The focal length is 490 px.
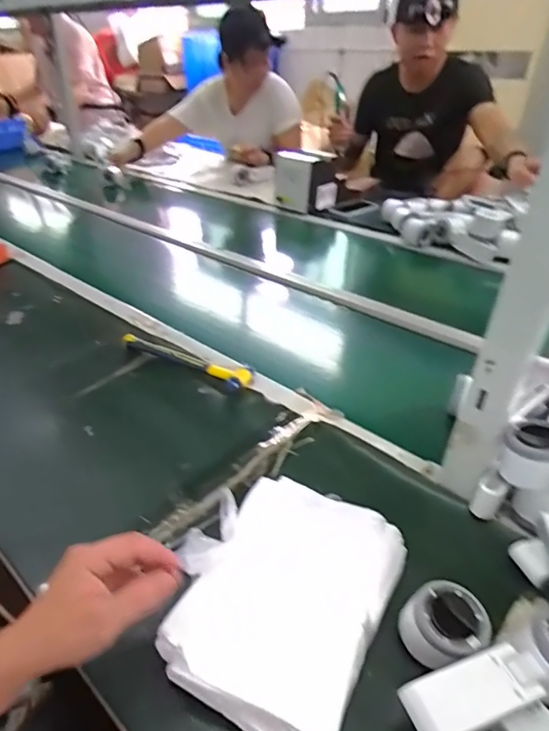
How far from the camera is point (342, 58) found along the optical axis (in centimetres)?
166.3

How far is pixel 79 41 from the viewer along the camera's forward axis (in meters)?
2.227

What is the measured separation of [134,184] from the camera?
1878 mm

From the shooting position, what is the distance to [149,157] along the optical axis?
73.68 inches

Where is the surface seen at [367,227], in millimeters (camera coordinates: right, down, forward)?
(246, -376, 1422)

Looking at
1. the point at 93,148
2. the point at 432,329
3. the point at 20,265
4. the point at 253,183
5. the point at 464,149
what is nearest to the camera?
the point at 432,329

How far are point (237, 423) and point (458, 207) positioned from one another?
93.3 centimetres

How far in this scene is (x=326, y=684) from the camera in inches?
14.99

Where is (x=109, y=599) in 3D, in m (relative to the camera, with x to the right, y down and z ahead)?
(-0.119, 0.168, 0.335)

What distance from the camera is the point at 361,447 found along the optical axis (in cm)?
63.1

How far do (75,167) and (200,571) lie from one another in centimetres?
204.7

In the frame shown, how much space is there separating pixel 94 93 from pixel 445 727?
2634 millimetres

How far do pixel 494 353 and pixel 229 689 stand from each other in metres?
0.373

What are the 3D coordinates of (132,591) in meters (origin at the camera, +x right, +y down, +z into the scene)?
(-0.104, 0.165, 0.342)

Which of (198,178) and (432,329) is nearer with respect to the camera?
(432,329)

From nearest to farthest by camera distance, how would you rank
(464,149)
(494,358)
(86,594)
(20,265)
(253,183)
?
(86,594) < (494,358) < (20,265) < (464,149) < (253,183)

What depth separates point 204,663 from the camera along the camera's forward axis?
1.236 feet

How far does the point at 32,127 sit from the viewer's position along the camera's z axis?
233.7cm

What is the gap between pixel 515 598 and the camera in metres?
0.494

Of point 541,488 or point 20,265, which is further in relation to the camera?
point 20,265

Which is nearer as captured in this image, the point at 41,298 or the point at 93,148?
the point at 41,298

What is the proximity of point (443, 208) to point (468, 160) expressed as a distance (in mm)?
352

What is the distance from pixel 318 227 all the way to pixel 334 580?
116.2 cm
